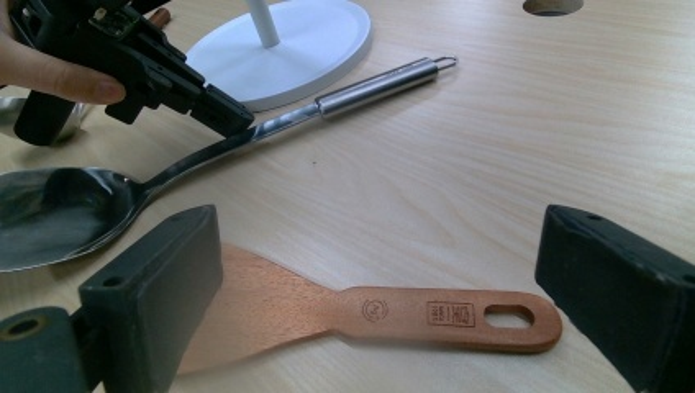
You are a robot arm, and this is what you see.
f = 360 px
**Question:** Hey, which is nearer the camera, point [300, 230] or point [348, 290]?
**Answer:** Point [348, 290]

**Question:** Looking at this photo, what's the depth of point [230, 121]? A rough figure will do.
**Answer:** 27 cm

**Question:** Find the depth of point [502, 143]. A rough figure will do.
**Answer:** 23 cm

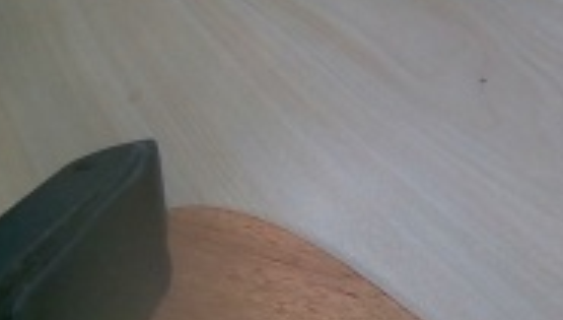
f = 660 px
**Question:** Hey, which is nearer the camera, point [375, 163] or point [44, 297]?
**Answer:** Point [44, 297]

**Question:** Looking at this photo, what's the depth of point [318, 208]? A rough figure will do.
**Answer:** 20 cm

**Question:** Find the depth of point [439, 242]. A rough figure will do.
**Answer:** 18 cm

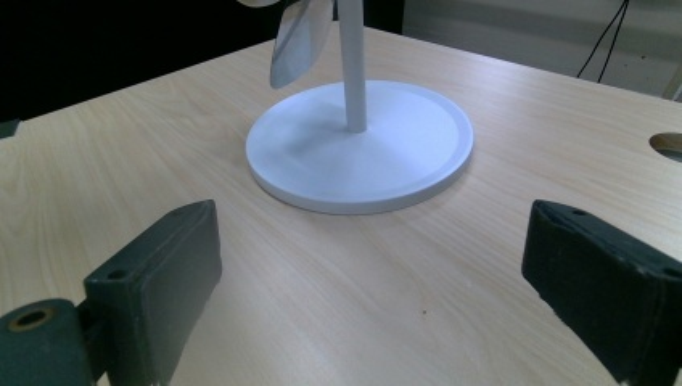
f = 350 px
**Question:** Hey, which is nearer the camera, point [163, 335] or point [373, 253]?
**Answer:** Point [163, 335]

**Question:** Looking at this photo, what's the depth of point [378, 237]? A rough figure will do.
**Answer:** 24 cm

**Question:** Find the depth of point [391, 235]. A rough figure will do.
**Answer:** 24 cm

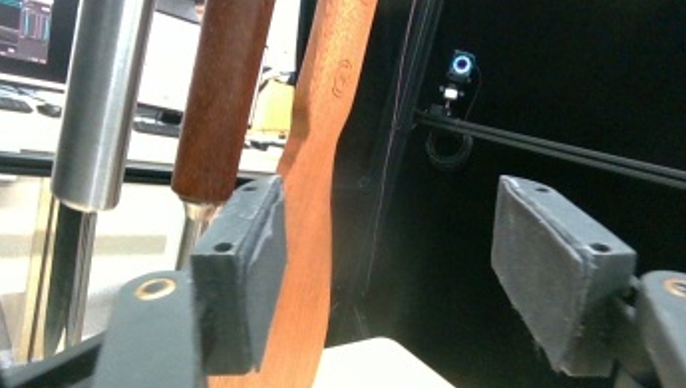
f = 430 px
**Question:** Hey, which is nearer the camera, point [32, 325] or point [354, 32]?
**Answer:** Point [354, 32]

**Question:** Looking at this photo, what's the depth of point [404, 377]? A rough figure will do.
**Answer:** 60 cm

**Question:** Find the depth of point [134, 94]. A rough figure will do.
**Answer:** 11 cm

